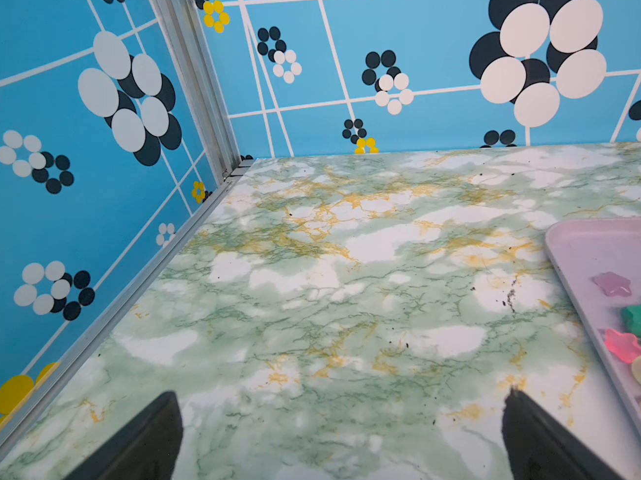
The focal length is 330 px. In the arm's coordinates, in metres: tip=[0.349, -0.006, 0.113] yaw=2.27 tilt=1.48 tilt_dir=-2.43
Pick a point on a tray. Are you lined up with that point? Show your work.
Tray: pixel (587, 251)
Spot straight below the gripper: below the picture
Error right in the picture: about 0.200 m
Error up in the picture: about 0.166 m
Picture right, in the arm's axes = (cos(yaw), sin(yaw)) = (cos(2.27), sin(2.27)) = (-0.644, 0.765)
Picture up, in the arm's axes = (-sin(yaw), cos(yaw)) = (-0.765, -0.644)
Move = error right * picture right + error up * picture up = 0.200 * (-0.644, 0.765) + 0.166 * (-0.765, -0.644) = (-0.256, 0.046) m
Target = tip + move = (0.349, -0.006) + (-0.256, 0.046) = (0.093, 0.040) m
Distance to move = sqrt((-0.256)^2 + 0.046^2) = 0.260 m
Lined up (within 0.02 m)? 0.260 >= 0.02, so no
